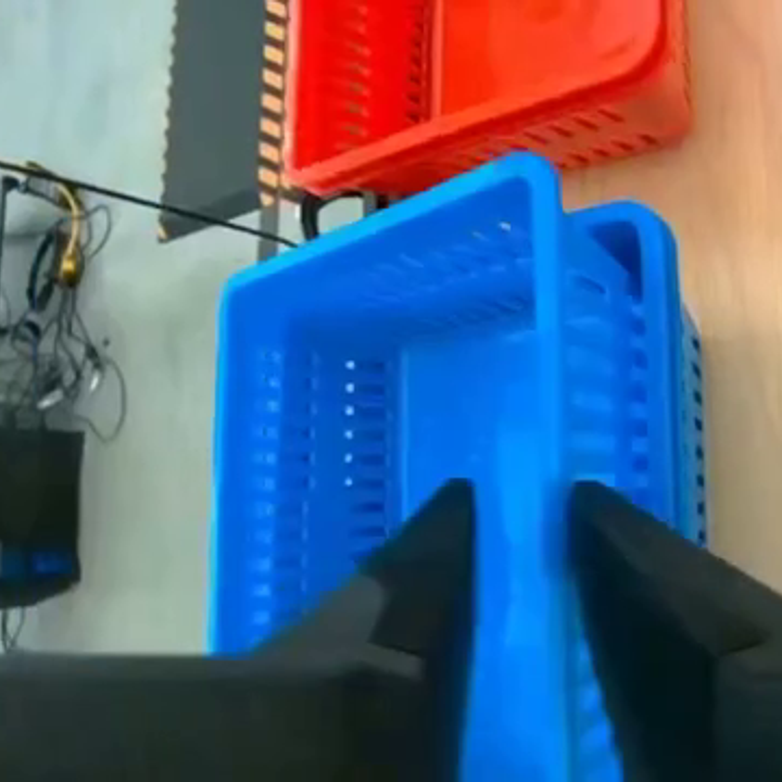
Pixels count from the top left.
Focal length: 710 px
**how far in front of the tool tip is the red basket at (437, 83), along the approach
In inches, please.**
Still 6.6 inches.

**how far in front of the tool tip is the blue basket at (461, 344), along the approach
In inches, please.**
Still 3.4 inches.

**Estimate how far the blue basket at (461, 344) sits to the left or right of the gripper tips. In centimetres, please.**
Just about 1.1 centimetres to the left.

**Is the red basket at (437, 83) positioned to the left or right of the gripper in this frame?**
The answer is left.

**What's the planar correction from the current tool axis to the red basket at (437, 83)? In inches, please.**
You'd move 0.8 inches to the left and 2.9 inches up.

